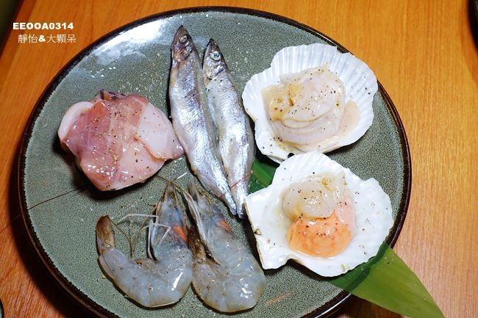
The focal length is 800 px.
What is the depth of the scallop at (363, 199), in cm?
51.7
